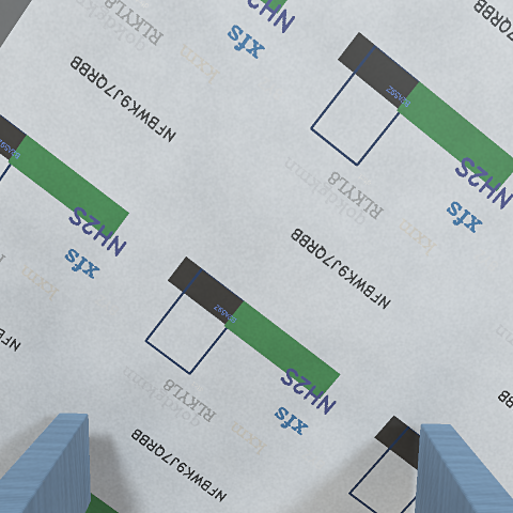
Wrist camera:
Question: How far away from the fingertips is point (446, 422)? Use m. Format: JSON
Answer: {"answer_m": 0.05}

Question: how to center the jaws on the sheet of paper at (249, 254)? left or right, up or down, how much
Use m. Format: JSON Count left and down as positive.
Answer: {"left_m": 0.00, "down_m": -0.05}

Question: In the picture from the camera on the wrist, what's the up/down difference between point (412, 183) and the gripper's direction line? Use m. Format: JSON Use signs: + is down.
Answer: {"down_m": -0.06}

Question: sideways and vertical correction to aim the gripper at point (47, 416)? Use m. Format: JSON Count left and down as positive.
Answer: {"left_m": 0.05, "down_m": -0.01}

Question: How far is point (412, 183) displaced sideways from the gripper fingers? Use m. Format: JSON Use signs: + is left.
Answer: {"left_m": -0.04}

